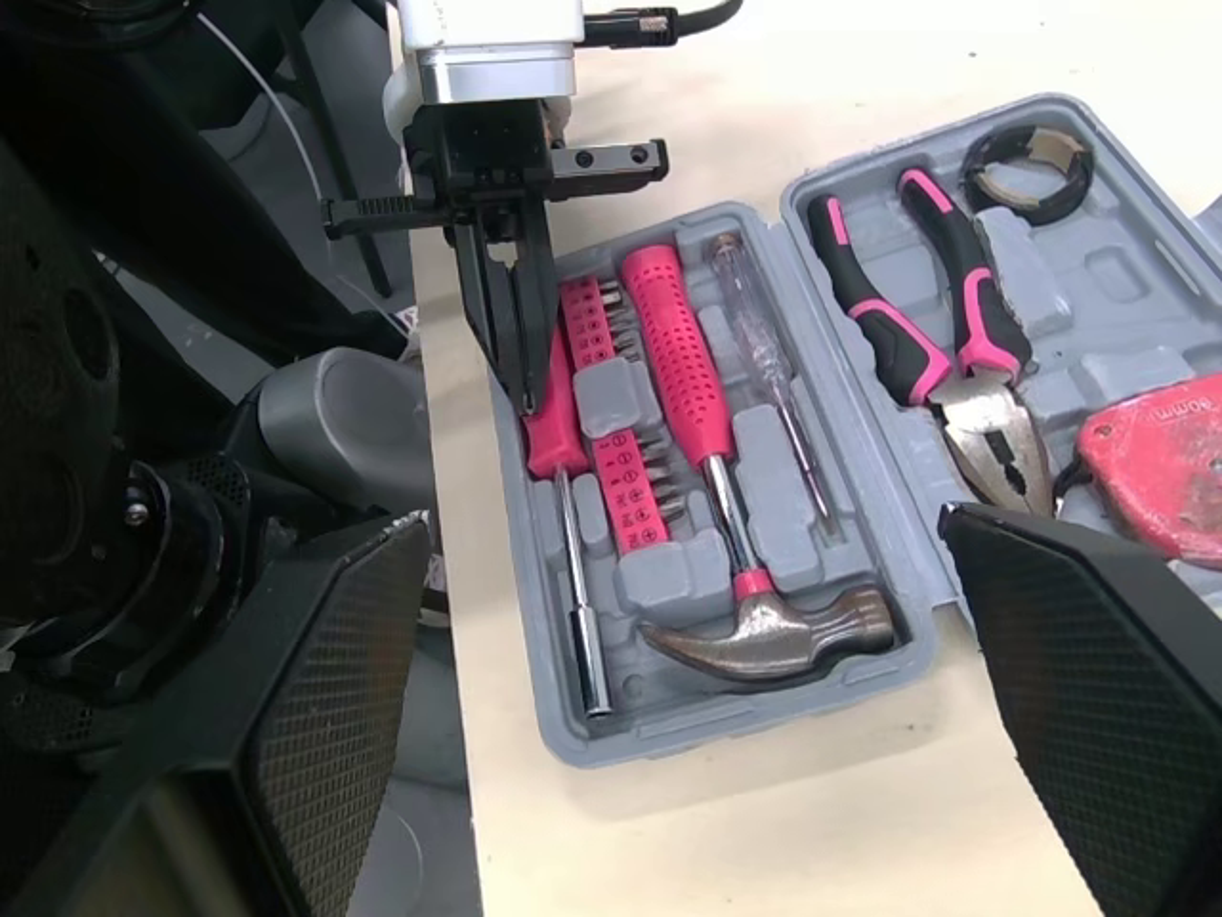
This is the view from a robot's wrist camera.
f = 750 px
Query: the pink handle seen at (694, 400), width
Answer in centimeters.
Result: Looks like 2.0cm.
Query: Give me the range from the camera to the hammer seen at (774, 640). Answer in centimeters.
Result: Depth: 22.3cm.
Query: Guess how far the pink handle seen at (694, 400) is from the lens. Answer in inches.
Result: Close to 10.4in.
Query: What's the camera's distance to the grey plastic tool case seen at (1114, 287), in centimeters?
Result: About 25.5cm from the camera.
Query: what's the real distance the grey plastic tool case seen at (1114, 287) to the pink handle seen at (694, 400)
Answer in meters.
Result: I'd say 0.149m.
